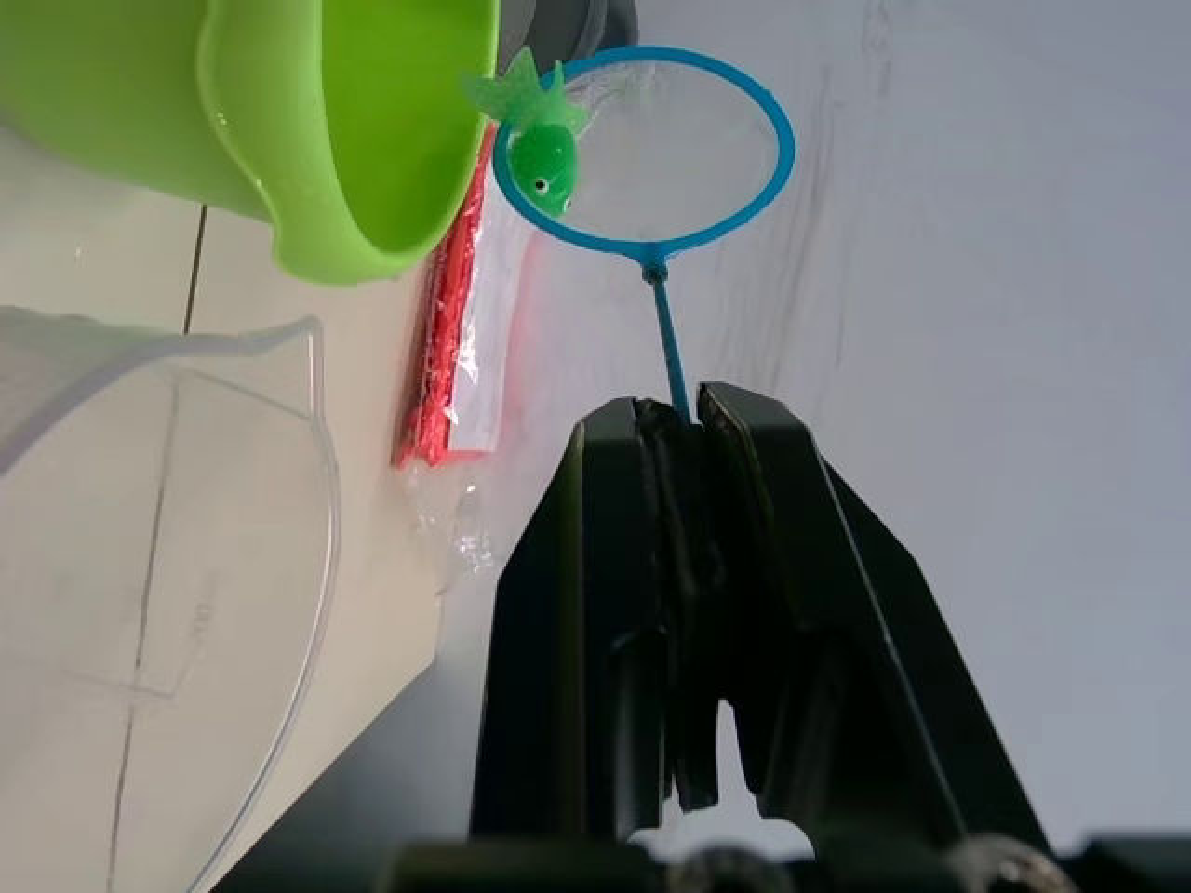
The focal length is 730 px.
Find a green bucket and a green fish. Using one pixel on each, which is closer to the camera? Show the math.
Green bucket: pixel (321, 119), depth ≈ 14.0 cm
Green fish: pixel (548, 121), depth ≈ 18.0 cm
Depths: 14.0 < 18.0
Closer: green bucket
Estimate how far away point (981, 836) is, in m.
0.058
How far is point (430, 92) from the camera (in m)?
0.222
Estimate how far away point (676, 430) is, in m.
0.081
